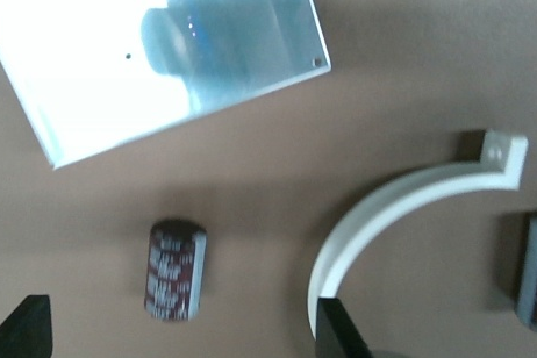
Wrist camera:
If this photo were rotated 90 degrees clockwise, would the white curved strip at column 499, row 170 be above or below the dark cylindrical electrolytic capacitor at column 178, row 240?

below

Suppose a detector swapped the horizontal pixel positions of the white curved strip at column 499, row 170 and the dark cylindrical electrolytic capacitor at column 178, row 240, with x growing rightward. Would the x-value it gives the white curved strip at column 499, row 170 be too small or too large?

too small

